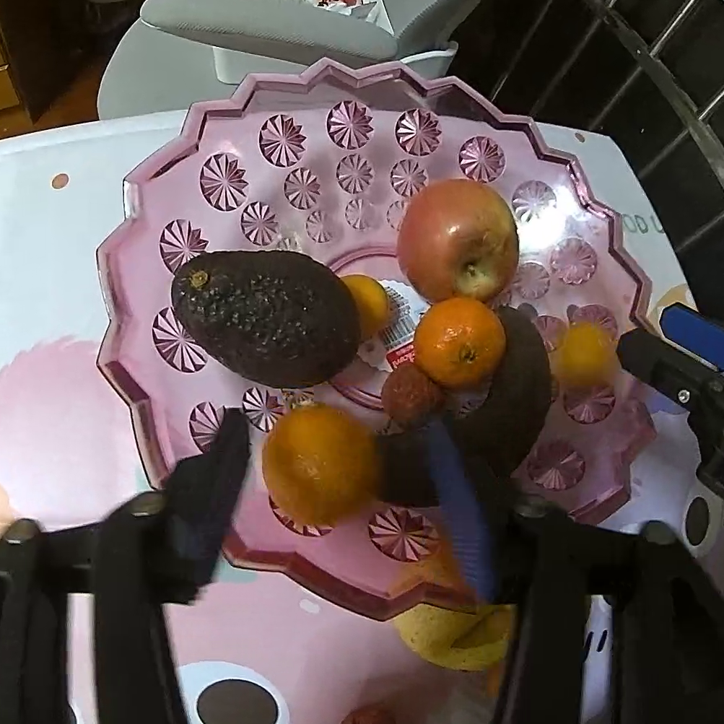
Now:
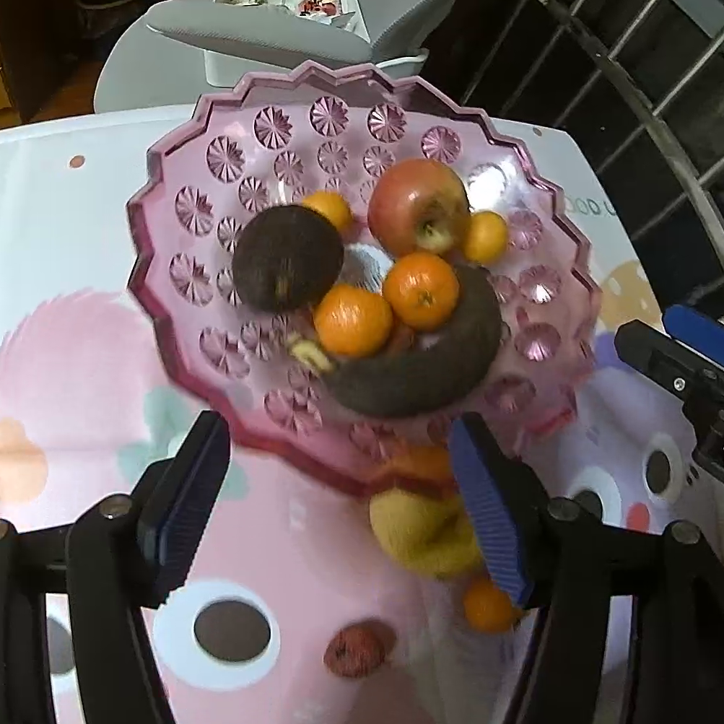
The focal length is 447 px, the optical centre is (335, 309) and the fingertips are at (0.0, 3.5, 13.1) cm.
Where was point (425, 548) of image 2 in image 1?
[451, 649]
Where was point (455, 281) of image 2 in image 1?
[500, 332]
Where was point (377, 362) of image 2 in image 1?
[406, 436]
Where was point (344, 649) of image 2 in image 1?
out of view
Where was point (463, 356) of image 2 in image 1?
[508, 423]
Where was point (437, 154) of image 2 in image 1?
[478, 170]
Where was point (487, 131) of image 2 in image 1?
[535, 144]
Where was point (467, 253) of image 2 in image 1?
[512, 294]
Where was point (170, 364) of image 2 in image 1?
[152, 459]
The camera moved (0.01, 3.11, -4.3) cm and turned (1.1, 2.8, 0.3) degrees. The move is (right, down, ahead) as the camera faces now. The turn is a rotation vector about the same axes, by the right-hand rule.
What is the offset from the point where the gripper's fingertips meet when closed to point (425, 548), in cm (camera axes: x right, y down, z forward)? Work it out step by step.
In image 1: (451, 649)
Lens distortion: too large to triangulate
Depth: about 18.4 cm
Right of the camera: about 4.2 cm
Down from the camera: about 11.2 cm
Offset = (right, down, depth) - fingertips = (4.2, 11.2, 18.4) - (0.0, 3.5, 13.1) = (4.2, 7.7, 5.3) cm
Between the fingers? no
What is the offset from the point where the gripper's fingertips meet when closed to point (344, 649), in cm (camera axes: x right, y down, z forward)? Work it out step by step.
In image 1: out of view, so can't triangulate
Depth: about 17.9 cm
Right of the camera: about 0.5 cm
Down from the camera: about 17.4 cm
Offset = (right, down, depth) - fingertips = (0.5, 17.4, 17.9) - (0.0, 3.5, 13.1) = (0.5, 13.9, 4.8) cm
Between the fingers? no
